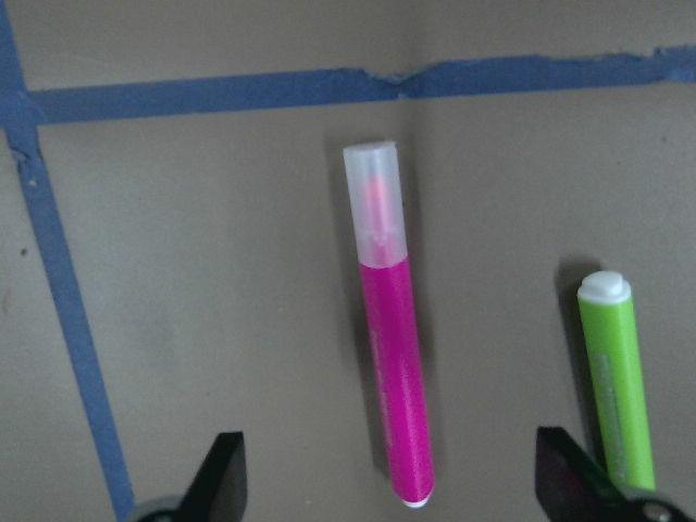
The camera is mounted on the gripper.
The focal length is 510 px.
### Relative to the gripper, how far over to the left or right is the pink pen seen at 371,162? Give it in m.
0.006 meters to the left

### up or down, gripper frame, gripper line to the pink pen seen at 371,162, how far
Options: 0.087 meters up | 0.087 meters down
0.087 meters up

